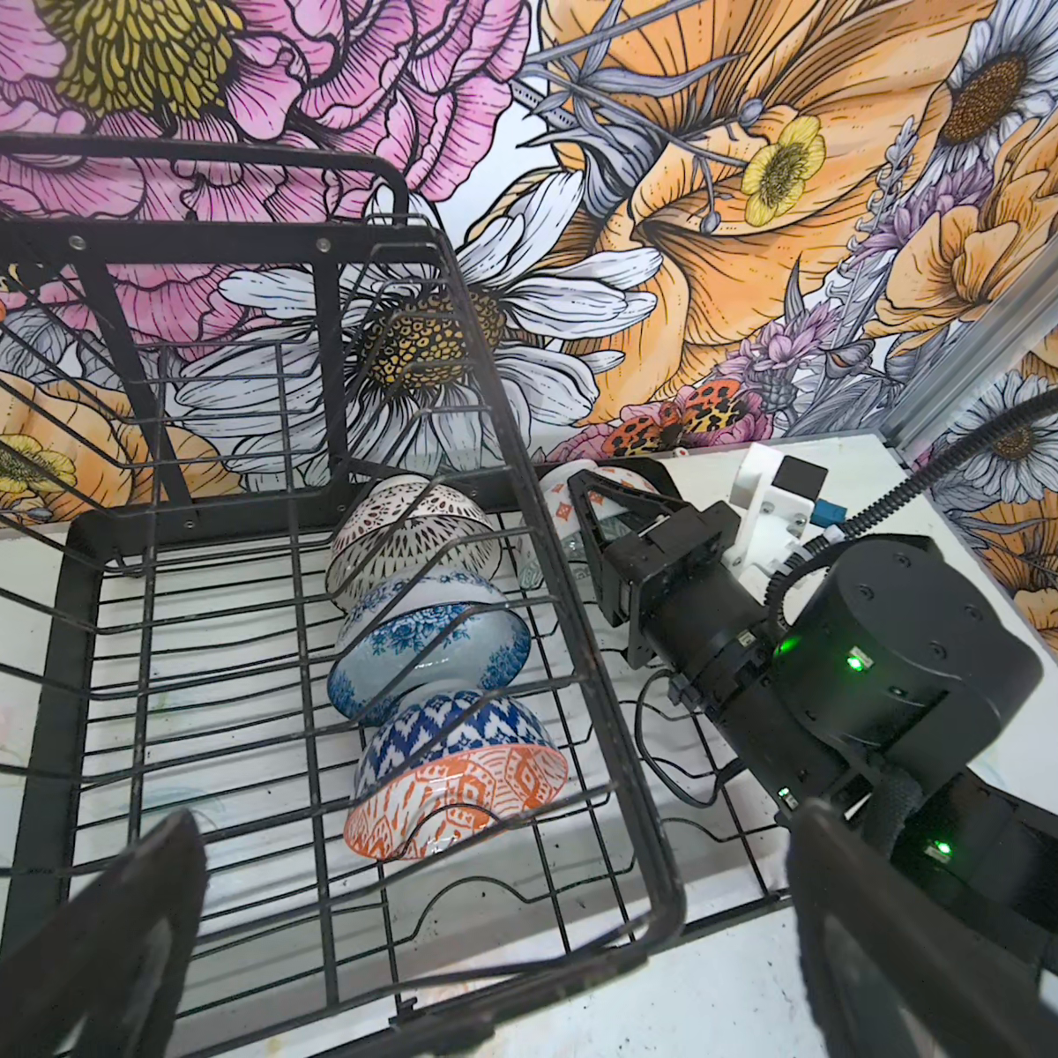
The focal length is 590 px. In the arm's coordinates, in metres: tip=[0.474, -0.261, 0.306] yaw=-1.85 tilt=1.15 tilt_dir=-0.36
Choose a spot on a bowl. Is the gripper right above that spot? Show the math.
Bowl: pixel (494, 773)
Going straight down, the gripper lands at: (394, 974)
Offset right in the picture ≈ 0.035 m
Offset up in the picture ≈ 0.067 m
Picture right, in the arm's axes = (cos(yaw), sin(yaw)) = (cos(-1.85), sin(-1.85)) = (-0.276, -0.961)
Picture up, in the arm's axes = (-sin(yaw), cos(yaw)) = (0.961, -0.276)
Move = offset right · picture right + offset up · picture up = 0.035 · (-0.276, -0.961) + 0.067 · (0.961, -0.276) = (0.055, -0.052) m
Goal = tip + move = (0.474, -0.261) + (0.055, -0.052) = (0.529, -0.313) m
Distance to move = √(0.055² + (-0.052)²) = 0.076 m
Lined up (within 0.02 m)? 0.076 ≥ 0.02, so no
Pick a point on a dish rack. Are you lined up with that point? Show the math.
Dish rack: pixel (170, 696)
Going straight down, the gripper lands at: (394, 974)
Offset right in the picture ≈ -0.153 m
Offset up in the picture ≈ 0.133 m
Picture right, in the arm's axes = (cos(yaw), sin(yaw)) = (cos(-1.85), sin(-1.85)) = (-0.276, -0.961)
Picture up, in the arm's axes = (-sin(yaw), cos(yaw)) = (0.961, -0.276)
Move = offset right · picture right + offset up · picture up = -0.153 · (-0.276, -0.961) + 0.133 · (0.961, -0.276) = (0.170, 0.110) m
Goal = tip + move = (0.474, -0.261) + (0.170, 0.110) = (0.644, -0.151) m
Distance to move = √(0.170² + 0.110²) = 0.202 m
Lined up (within 0.02 m)? 0.202 ≥ 0.02, so no
